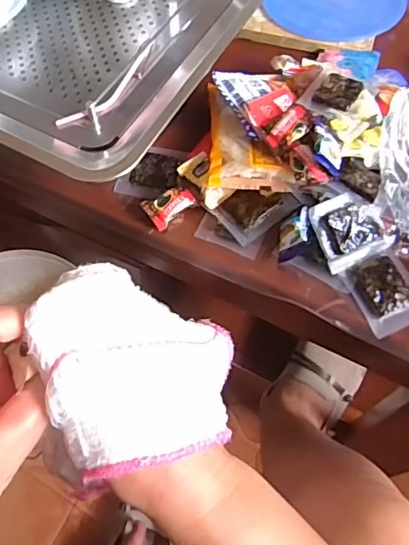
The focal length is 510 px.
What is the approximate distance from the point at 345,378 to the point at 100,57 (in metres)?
0.513

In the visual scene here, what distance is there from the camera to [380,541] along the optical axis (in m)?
0.327

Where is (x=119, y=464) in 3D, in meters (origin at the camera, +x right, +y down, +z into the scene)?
(-0.037, 0.081, 0.226)

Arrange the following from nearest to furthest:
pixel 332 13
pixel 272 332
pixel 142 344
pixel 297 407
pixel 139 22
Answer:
pixel 142 344, pixel 139 22, pixel 332 13, pixel 297 407, pixel 272 332

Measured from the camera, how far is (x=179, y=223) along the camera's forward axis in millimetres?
457

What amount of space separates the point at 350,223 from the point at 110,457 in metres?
0.280

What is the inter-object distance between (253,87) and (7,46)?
0.259 meters

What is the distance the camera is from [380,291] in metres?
0.413

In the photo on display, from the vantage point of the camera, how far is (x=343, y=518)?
34.0 cm

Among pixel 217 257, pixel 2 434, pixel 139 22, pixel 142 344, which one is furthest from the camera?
pixel 139 22

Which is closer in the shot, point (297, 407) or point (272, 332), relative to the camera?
point (297, 407)

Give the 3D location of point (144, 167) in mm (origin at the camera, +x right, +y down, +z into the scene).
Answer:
(-56, -99, 460)

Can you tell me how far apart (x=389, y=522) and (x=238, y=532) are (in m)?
0.138

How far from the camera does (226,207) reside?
44.2 centimetres

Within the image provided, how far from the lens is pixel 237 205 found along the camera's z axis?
44.1 centimetres

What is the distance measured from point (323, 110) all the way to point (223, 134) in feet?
0.297

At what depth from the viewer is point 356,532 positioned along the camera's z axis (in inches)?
13.04

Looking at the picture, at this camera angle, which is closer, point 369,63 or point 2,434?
point 2,434

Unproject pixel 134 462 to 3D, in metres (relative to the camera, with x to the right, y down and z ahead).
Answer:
(-0.031, 0.080, 0.226)

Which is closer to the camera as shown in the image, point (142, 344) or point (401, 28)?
point (142, 344)

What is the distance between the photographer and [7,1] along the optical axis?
1.584 feet

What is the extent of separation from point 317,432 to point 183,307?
0.289m

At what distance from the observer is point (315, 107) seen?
0.455 metres
